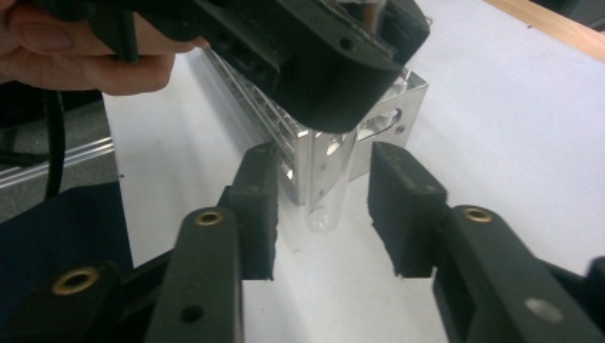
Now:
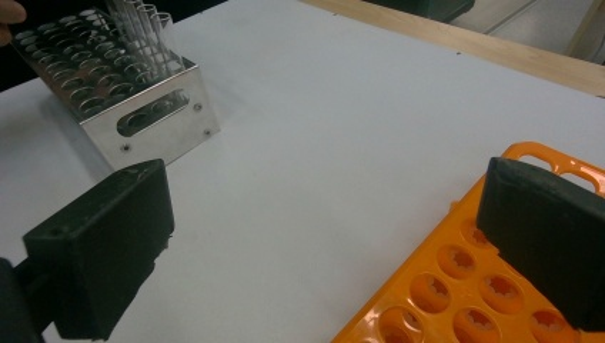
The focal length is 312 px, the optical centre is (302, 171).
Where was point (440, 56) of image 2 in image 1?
out of view
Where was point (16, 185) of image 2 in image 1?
[173, 158]
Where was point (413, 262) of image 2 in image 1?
out of view
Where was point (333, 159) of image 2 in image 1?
[556, 239]
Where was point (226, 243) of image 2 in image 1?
[426, 320]
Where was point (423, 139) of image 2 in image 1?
out of view
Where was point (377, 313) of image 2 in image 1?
out of view
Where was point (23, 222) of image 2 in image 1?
[184, 209]
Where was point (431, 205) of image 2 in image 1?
out of view
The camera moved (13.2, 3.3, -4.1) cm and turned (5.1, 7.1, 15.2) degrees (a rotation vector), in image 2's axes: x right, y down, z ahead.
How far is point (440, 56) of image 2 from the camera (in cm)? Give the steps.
Same point in image 1: out of view, so can't triangulate
Depth ≈ 36.6 cm
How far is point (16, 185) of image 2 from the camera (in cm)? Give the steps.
Same point in image 1: (173, 158)
Lens distortion: small
Without the rotation = (173, 158) rotated by (-5.1, -7.1, -15.2) degrees = (130, 228)
Shift in x = 130 − 16 = 114 px
Pixels from centre = 130 − 302 = -172 px
Depth = (focal length × move right − pixels from centre × move ahead) / shift = (312 × 13.2 − (-172) × (-4.1)) / 114 = (4118.4 − 705.2) / 114 = 3413.2 / 114 = 29.9 cm
